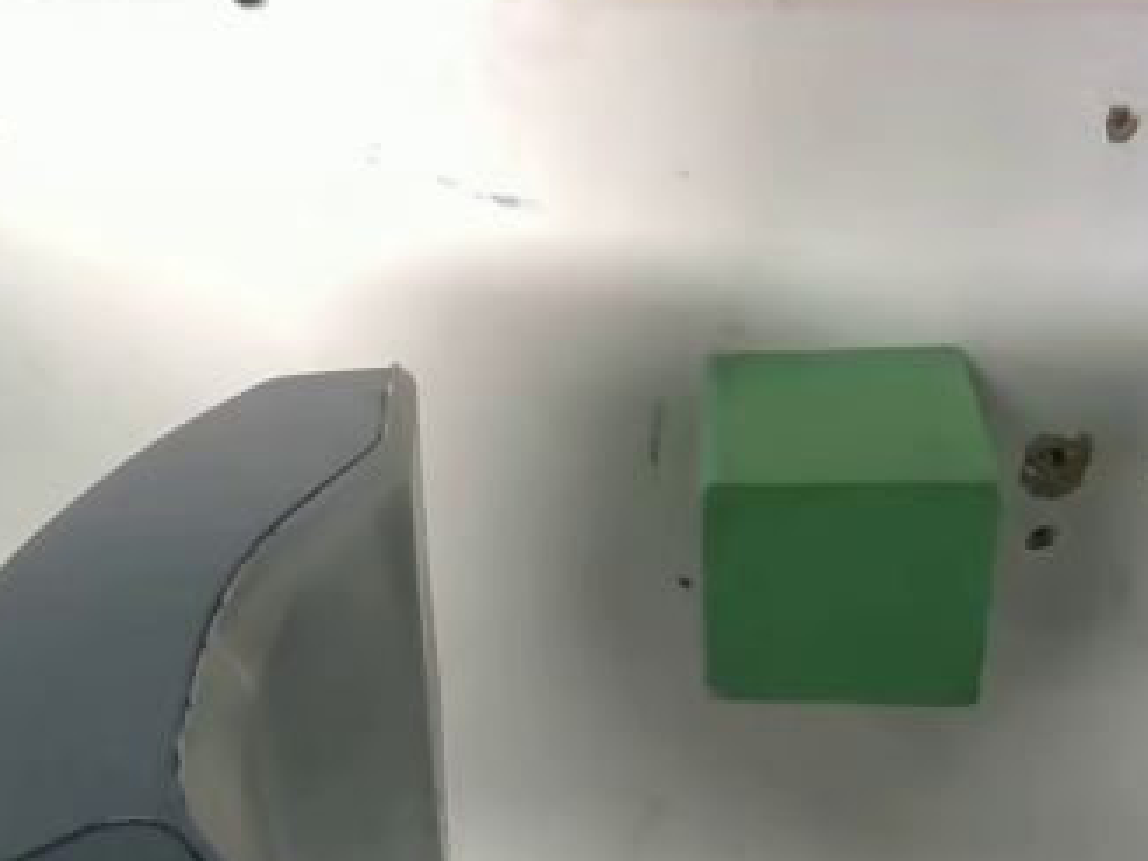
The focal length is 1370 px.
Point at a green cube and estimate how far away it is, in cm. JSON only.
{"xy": [848, 456], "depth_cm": 19.0}
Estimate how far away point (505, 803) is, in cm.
28.7
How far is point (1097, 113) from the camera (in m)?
0.19
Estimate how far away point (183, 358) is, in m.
0.24
